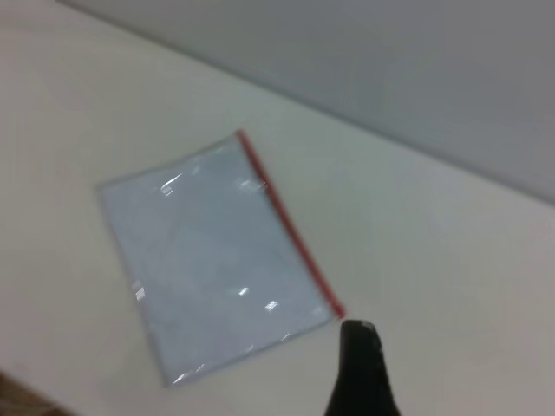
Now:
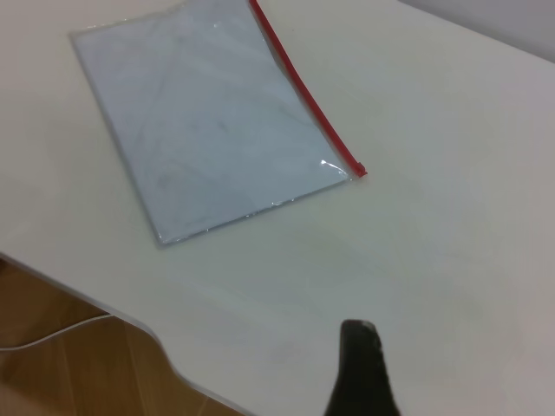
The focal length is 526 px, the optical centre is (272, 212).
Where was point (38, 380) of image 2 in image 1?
out of view
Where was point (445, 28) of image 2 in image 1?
[422, 166]
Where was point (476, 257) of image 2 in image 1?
[438, 403]
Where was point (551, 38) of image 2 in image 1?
[519, 179]
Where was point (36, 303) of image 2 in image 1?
hidden
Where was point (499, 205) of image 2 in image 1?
[462, 350]
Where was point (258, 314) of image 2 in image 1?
out of view
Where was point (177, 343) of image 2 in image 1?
out of view
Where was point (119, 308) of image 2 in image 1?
out of view
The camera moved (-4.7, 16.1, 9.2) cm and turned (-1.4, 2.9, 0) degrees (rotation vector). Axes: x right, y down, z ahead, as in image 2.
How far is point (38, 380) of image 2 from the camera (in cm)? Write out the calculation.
Same point in image 1: out of view, so can't triangulate
Depth ≈ 106.0 cm
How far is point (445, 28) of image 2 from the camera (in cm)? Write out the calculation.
Same point in image 1: (422, 166)
Lens distortion: small
With the camera's turn undone = (422, 166) rotated by (1.4, -2.9, 0) degrees = (394, 154)
Parallax in y = 154 − 28 = 126 px
Pixels from centre = 154 − 212 = -58 px
Depth = (focal length × move down − pixels from centre × move ahead) ÷ parallax = (526 × 16.1 − (-58) × 9.2) ÷ 126 = (8468.6 − (-533.6)) ÷ 126 = 9002.2 ÷ 126 = 71.4 cm
